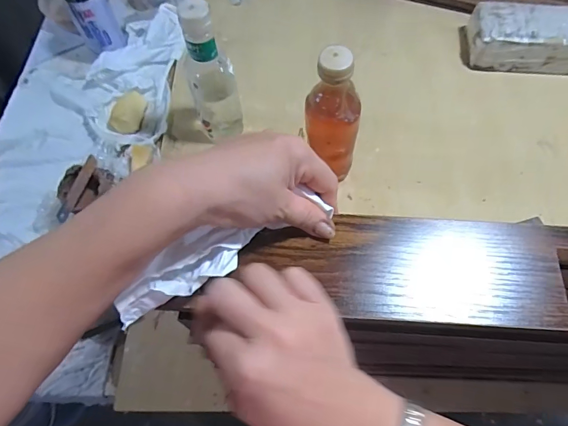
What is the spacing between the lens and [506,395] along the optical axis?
43.5cm

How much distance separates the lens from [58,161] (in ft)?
2.108

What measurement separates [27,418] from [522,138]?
1309 millimetres

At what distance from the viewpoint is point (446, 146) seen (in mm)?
621

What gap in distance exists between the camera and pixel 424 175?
0.596m

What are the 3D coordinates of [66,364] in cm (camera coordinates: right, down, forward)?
(-28.1, 20.0, 49.2)

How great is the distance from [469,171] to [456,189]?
4.1cm

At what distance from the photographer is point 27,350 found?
22.5 cm

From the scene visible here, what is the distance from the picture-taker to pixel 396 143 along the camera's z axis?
2.080 feet

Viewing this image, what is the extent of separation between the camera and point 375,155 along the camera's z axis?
0.622 meters

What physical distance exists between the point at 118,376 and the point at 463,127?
63.9 centimetres

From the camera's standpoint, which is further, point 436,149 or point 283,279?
point 436,149

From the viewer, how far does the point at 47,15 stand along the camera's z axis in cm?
79.5

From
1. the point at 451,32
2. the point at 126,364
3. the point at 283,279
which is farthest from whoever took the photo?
the point at 451,32

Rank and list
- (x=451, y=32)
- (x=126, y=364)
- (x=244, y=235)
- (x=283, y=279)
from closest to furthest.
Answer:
(x=283, y=279) → (x=244, y=235) → (x=126, y=364) → (x=451, y=32)

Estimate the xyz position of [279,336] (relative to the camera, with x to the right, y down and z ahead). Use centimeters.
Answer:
(-0.2, 7.0, 20.7)

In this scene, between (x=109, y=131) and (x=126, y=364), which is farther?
(x=109, y=131)

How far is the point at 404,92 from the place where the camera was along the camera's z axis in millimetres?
689

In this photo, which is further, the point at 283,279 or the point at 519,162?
the point at 519,162

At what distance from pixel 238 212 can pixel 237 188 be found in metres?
0.015

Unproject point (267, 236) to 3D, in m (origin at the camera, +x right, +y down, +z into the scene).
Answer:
(-0.012, 0.019, 0.296)

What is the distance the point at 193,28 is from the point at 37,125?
0.353 metres

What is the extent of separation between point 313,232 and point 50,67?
694 millimetres
